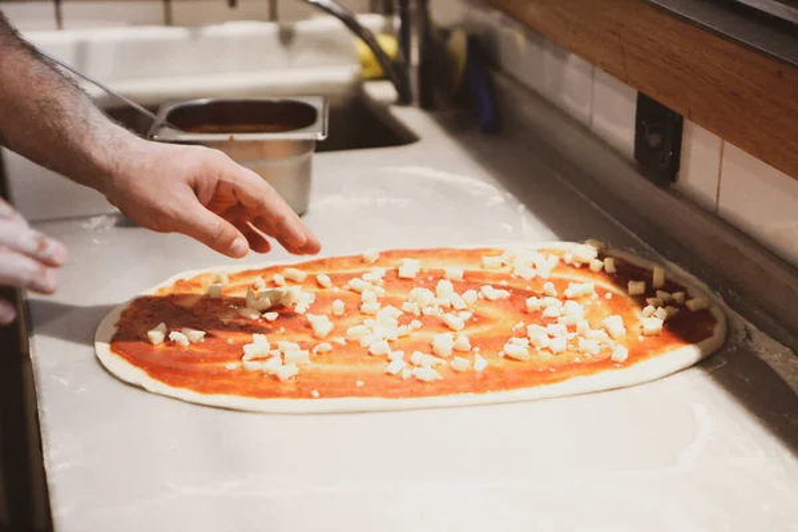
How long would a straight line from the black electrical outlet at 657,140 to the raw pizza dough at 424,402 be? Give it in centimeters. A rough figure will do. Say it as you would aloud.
forty-six centimetres
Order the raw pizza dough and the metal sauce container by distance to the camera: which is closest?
the raw pizza dough
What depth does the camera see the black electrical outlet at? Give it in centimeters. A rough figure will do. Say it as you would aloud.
one hundred sixty-five centimetres
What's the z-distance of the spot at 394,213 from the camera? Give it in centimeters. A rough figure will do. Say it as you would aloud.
one hundred seventy-seven centimetres
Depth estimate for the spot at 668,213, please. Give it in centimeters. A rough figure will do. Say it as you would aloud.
one hundred sixty-four centimetres
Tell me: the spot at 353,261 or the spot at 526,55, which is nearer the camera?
the spot at 353,261
